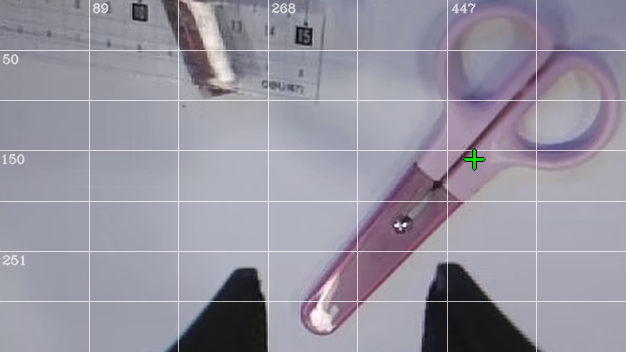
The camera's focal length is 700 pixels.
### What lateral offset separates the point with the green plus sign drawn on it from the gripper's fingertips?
4.0 cm right

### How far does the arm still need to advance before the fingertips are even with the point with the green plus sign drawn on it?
8.2 cm

